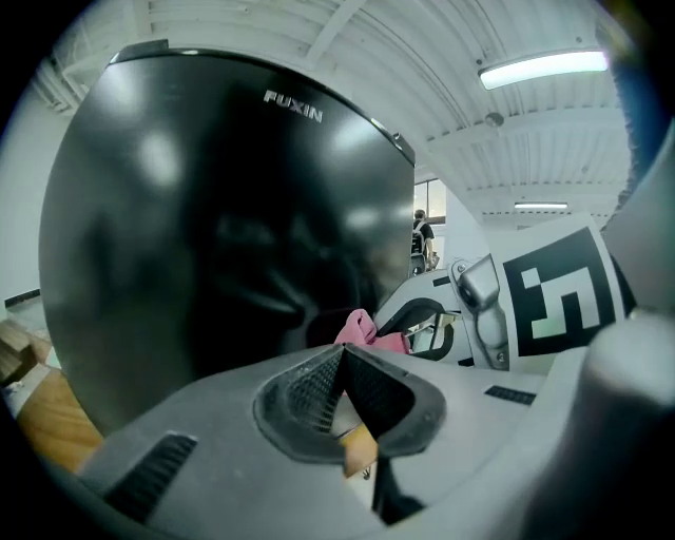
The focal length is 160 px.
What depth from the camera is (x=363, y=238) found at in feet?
0.55

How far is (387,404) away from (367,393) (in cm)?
1.4

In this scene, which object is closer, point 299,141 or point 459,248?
point 299,141

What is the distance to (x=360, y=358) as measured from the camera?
0.09 meters

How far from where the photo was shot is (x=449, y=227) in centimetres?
473.5

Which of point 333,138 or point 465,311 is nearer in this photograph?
point 465,311

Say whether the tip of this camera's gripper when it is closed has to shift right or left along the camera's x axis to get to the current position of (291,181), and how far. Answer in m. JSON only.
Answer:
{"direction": "left", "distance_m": 0.047}

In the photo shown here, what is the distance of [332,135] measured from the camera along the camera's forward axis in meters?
0.13

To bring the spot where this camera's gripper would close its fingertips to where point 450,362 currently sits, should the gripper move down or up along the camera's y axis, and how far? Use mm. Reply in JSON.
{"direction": "down", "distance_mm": 23}

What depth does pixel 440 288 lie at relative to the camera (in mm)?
124

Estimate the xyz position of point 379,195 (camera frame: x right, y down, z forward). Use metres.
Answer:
(0.045, -0.083, 0.177)

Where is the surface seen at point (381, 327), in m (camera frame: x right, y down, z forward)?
(0.043, 0.066, 0.161)

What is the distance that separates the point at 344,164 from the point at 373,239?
8.7cm

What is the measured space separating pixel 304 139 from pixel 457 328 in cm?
20.2

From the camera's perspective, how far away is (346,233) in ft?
0.50

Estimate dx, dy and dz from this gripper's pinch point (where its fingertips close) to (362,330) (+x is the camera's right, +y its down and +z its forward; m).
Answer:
(0.013, 0.012, 0.041)

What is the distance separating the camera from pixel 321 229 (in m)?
0.14

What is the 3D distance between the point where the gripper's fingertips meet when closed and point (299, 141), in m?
0.16

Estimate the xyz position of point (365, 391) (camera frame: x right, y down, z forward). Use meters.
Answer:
(0.015, 0.075, 0.079)

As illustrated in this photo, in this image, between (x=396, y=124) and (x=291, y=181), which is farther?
(x=396, y=124)

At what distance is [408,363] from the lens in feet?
0.25

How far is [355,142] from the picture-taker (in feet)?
0.48

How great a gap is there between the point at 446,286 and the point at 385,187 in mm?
136

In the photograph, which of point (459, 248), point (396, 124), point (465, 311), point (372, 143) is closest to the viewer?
point (465, 311)

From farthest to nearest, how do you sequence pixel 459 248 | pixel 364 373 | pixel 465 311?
1. pixel 459 248
2. pixel 465 311
3. pixel 364 373

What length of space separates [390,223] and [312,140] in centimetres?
13.1

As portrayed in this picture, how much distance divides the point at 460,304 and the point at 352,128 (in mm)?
201
